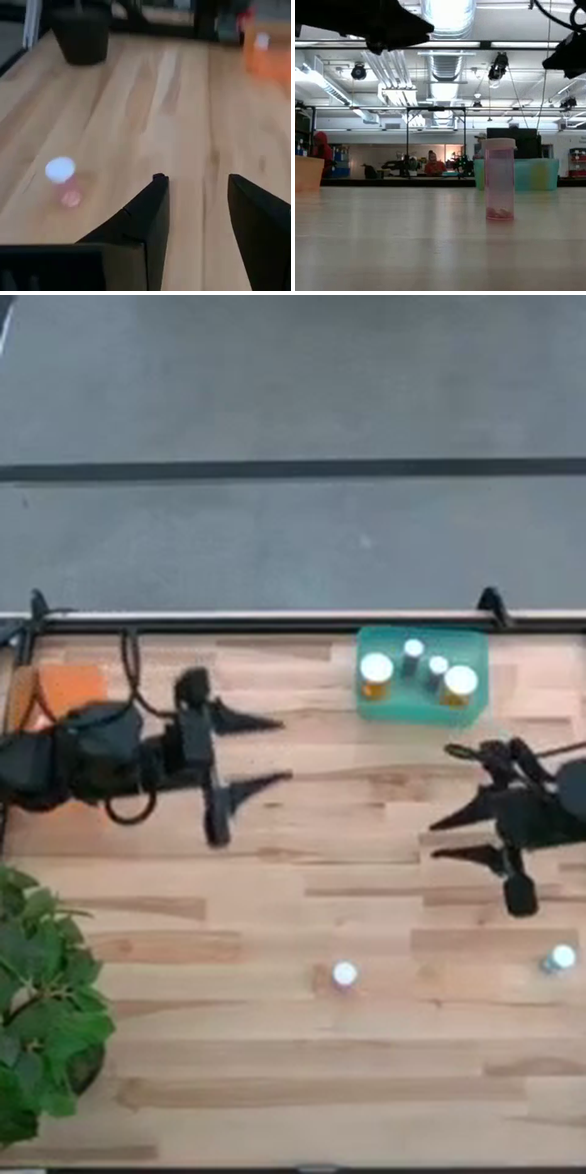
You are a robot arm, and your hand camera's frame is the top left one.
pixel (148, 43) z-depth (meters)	0.607
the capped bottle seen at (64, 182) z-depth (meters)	0.267
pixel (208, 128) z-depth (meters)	0.400
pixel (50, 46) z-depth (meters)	0.582
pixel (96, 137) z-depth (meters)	0.388
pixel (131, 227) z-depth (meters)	0.067
